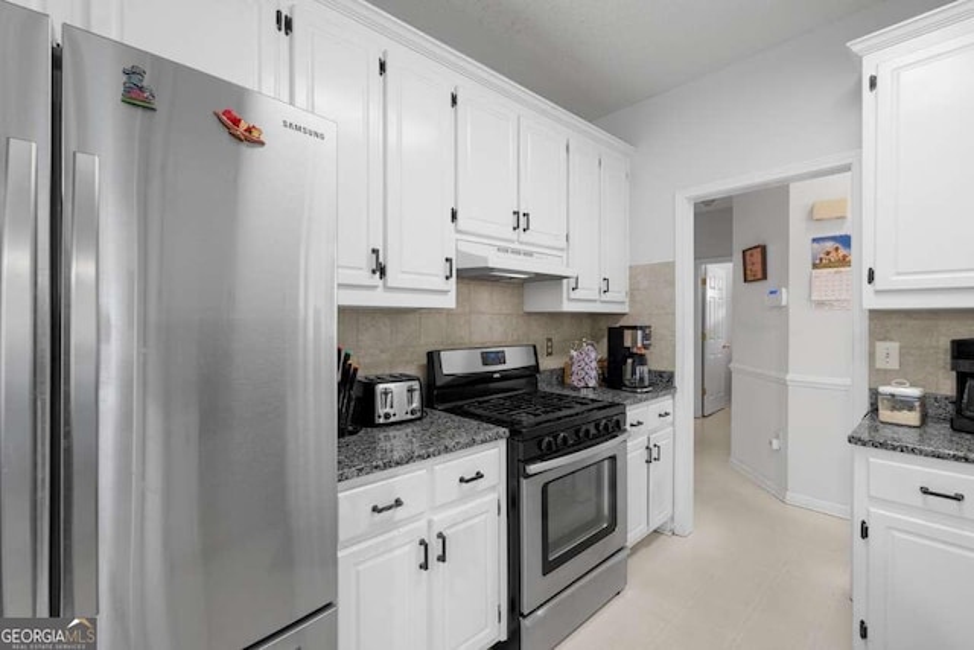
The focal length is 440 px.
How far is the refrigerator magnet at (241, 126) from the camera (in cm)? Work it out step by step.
Endpoints: (214, 111), (264, 145)
Actual span: about 13.2 cm
Span in the image = sqrt((264 - 214)^2 + (145 - 111)^2) = 60 px
Distance = focal length * actual span / span in the image = 440 * 13.2 / 60 = 96.8 cm
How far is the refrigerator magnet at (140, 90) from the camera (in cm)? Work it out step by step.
Endpoints: (138, 65), (138, 107)
Actual span: about 7.9 cm
Span in the image = 107 - 65 = 42 px
Distance = focal length * actual span / span in the image = 440 * 7.9 / 42 = 82.8 cm
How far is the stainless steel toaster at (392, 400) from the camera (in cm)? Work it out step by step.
Endpoints: (354, 400), (423, 400)
Actual span: about 27.9 cm
Span in the image = 423 - 354 = 69 px
Distance = focal length * actual span / span in the image = 440 * 27.9 / 69 = 177.9 cm
